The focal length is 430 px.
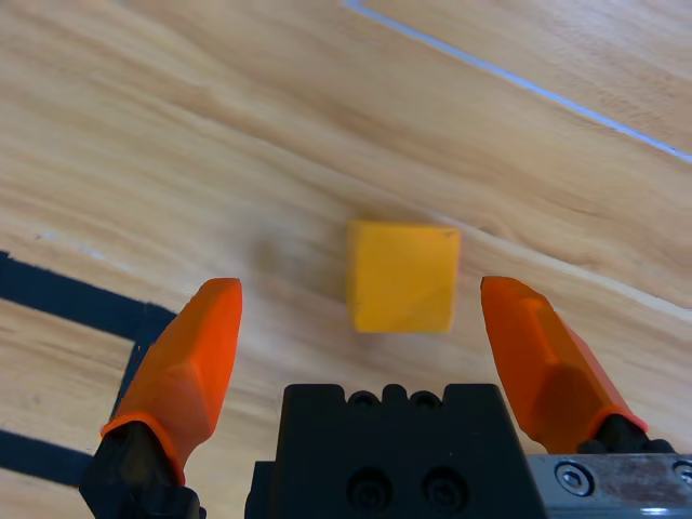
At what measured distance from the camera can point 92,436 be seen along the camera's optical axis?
0.20 metres

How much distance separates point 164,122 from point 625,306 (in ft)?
0.77

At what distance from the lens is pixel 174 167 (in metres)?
0.18

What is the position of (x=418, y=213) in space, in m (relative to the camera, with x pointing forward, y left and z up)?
(0.194, -0.034, 0.025)

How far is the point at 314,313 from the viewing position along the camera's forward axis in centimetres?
19.9

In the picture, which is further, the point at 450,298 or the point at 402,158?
the point at 402,158

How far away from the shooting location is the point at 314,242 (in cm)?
19.4

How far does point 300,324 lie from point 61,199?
0.390 feet

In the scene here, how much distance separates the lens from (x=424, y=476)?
6.6 centimetres

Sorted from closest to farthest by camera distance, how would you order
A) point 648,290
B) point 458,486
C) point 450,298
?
point 458,486 → point 450,298 → point 648,290

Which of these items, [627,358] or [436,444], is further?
[627,358]

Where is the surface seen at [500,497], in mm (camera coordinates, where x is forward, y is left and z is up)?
(62, -23, -34)

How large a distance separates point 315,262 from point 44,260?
4.76 inches

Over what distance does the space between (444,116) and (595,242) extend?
0.311 feet

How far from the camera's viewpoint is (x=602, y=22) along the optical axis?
0.18 meters

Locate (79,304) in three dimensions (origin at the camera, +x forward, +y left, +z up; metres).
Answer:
(0.192, 0.122, -0.016)

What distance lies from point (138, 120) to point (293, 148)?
6.7cm

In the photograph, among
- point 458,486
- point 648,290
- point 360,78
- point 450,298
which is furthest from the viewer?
point 648,290

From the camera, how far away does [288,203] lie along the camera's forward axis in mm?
190

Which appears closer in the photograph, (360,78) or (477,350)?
(360,78)

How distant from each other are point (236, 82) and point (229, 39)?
0.057 feet

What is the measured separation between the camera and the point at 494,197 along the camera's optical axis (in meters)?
0.20

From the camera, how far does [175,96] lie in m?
0.18
